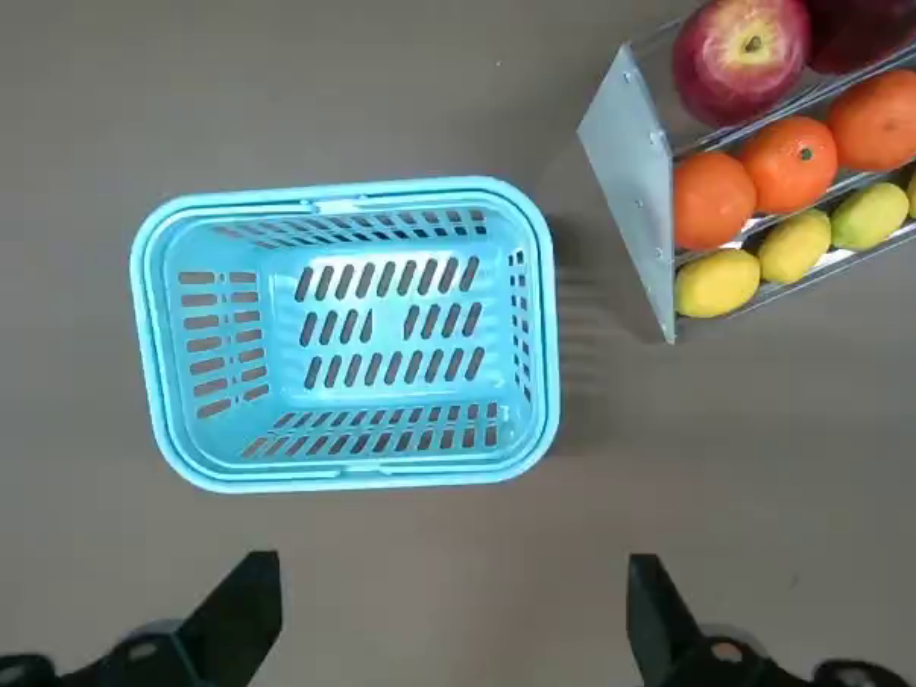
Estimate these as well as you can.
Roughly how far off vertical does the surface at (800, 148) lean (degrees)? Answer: 82
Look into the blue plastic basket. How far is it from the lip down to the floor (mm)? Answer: 179
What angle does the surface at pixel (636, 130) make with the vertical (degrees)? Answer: 0
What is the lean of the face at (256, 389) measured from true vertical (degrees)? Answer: 6
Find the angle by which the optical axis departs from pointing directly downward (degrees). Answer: 7
